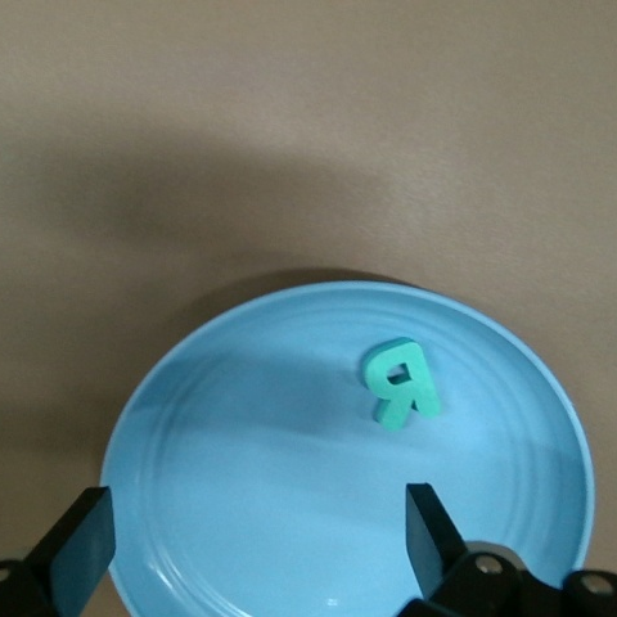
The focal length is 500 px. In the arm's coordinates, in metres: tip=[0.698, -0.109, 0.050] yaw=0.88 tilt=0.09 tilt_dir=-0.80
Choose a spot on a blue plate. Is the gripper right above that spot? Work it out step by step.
Blue plate: at (255, 476)
Going straight down, the gripper lands at: (267, 429)
Offset right in the image ~ -0.006 m
Offset up in the image ~ -0.021 m
Image right, in the arm's axes = (cos(yaw), sin(yaw)) = (cos(0.88), sin(0.88)) = (0.637, 0.771)
Image up, in the arm's axes = (-sin(yaw), cos(yaw)) = (-0.771, 0.637)
Move = offset right * image right + offset up * image up = -0.006 * (0.637, 0.771) + (-0.021) * (-0.771, 0.637) = (0.012, -0.018) m
New position = tip + move = (0.698, -0.109) + (0.012, -0.018) = (0.710, -0.127) m
Distance to move = sqrt(0.012**2 + (-0.018)**2) = 0.022 m
Lined up (within 0.02 m)? 0.022 >= 0.02, so no
